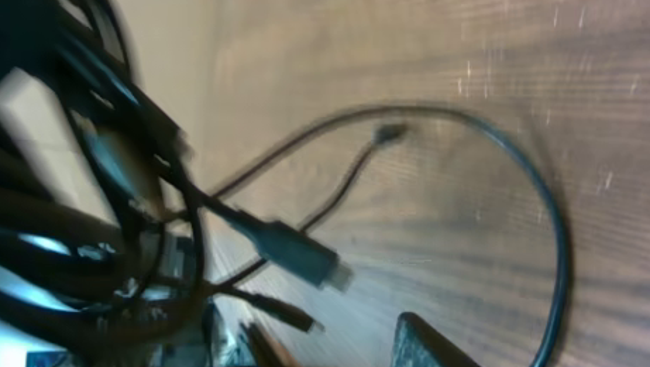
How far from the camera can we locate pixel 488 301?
9.40 inches

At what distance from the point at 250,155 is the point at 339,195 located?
0.27 meters

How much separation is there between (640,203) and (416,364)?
0.14 m

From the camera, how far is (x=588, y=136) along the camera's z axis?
19.8cm

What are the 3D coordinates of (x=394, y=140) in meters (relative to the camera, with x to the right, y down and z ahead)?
(0.046, -0.030, 0.321)

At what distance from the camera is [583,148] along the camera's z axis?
0.20m

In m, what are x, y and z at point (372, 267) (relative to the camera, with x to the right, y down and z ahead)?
(0.033, 0.059, 0.334)

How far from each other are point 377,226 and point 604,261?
0.16m

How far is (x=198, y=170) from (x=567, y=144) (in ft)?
2.67

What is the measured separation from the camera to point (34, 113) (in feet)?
2.50

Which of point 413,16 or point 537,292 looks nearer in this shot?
point 537,292

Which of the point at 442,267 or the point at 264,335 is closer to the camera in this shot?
the point at 442,267

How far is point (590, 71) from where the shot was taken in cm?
19.9

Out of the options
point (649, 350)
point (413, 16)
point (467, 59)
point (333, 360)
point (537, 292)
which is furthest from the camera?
point (333, 360)

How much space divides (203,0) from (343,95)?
2.016 feet

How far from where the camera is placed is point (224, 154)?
752 mm

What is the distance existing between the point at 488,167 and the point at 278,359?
0.32m

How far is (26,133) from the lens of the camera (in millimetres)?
761

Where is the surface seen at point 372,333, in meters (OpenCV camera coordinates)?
(0.032, 0.105, 0.329)

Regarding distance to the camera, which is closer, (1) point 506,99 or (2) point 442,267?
(1) point 506,99

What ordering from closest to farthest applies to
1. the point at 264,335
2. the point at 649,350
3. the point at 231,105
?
the point at 649,350 → the point at 264,335 → the point at 231,105

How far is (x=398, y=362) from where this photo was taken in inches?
3.75

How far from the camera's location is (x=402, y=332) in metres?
0.09
